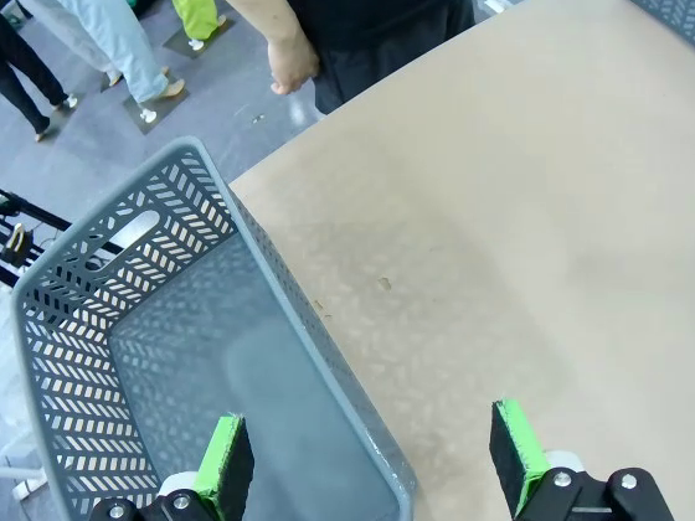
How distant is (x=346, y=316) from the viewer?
36.5 cm

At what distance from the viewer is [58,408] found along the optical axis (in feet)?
0.951

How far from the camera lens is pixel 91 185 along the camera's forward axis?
1.862 m

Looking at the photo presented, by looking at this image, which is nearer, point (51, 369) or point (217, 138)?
point (51, 369)

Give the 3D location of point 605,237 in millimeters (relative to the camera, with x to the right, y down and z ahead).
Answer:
(213, -20, 330)

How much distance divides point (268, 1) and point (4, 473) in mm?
1720

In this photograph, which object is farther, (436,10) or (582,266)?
(436,10)

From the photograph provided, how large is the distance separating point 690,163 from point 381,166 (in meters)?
0.302

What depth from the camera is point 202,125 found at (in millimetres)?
1777

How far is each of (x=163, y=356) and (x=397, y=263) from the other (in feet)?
0.763

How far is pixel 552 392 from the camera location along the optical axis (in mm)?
299

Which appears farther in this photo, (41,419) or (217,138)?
(217,138)

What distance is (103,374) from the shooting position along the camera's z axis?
374 mm

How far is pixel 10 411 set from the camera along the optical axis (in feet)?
4.703

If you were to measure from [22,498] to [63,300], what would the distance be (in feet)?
5.805

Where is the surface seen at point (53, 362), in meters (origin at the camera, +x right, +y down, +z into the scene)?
(-0.249, 0.084, 0.316)

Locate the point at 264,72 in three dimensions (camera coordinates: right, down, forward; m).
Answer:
(-0.359, -0.809, 1.803)

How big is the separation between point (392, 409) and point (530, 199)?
20.9cm

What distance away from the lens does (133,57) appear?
1.575 metres

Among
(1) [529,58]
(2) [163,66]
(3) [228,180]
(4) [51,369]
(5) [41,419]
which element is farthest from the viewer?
(2) [163,66]

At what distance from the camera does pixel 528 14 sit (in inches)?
17.42

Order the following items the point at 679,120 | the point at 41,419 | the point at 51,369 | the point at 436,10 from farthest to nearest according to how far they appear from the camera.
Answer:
the point at 436,10 → the point at 679,120 → the point at 51,369 → the point at 41,419

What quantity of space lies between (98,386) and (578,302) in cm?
41.8
